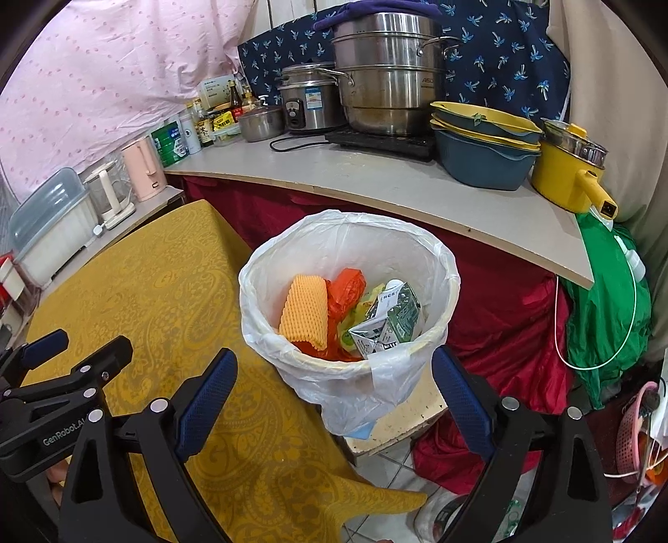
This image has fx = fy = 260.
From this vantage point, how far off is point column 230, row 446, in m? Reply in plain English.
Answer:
Roughly 0.178 meters.
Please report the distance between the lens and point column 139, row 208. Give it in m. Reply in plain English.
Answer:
It's roughly 0.717 meters from the lens.
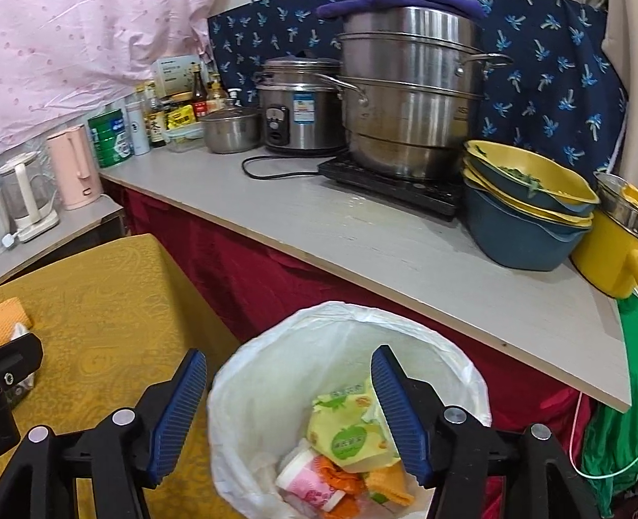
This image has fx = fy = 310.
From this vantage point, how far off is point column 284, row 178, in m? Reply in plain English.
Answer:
Roughly 0.656 meters.
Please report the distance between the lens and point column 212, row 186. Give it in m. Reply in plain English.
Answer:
It's roughly 0.629 meters from the lens.
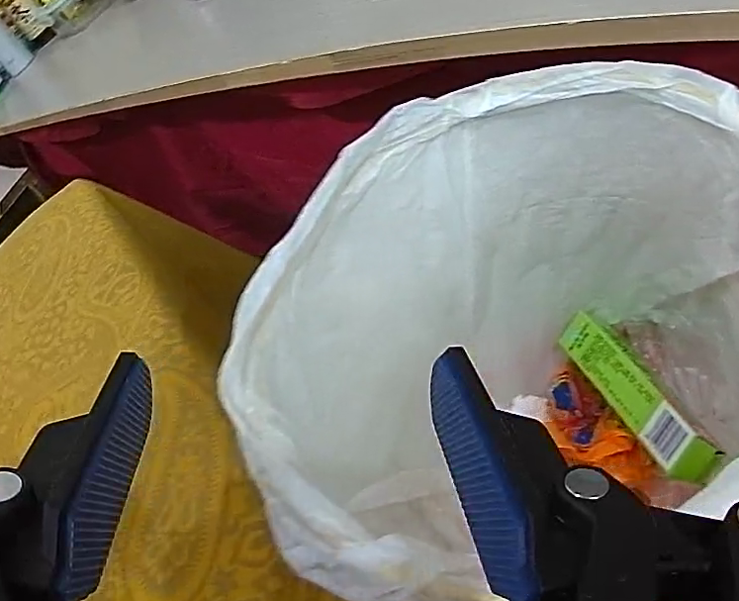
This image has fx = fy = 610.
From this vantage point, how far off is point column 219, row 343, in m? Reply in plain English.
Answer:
Roughly 0.361 meters.
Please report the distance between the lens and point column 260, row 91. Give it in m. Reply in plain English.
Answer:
It's roughly 0.475 meters from the lens.
